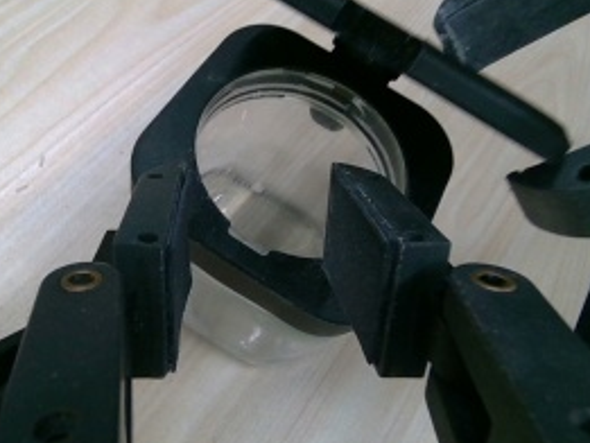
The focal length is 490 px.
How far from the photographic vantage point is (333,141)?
0.152 m

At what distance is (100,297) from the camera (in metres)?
0.066

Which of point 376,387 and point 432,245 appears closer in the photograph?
point 432,245

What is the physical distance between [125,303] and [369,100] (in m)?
0.098

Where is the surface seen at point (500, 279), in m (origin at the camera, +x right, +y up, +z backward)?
(0.030, -0.008, -0.078)

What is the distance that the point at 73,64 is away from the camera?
211 mm

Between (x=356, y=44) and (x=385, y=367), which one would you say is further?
(x=356, y=44)

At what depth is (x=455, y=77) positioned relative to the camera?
120 millimetres

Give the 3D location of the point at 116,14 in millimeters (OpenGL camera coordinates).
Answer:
(-89, 103, -230)

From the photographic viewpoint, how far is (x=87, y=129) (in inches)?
7.89

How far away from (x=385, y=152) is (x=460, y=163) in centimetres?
12.7

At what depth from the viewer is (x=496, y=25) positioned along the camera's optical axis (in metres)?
0.123

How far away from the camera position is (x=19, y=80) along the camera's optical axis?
0.199m

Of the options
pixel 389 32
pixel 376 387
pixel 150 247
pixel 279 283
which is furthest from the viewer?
pixel 376 387

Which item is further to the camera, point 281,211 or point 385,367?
point 281,211

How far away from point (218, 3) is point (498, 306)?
232 mm

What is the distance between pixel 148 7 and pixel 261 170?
0.106m

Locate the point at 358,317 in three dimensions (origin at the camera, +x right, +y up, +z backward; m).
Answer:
(0.011, -0.017, -0.090)

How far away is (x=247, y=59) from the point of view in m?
0.134

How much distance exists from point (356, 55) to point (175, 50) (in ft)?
0.408

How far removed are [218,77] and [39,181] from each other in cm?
10.2

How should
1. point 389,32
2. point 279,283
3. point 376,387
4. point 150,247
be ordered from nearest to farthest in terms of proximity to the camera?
point 150,247
point 279,283
point 389,32
point 376,387

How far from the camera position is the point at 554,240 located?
10.14 inches
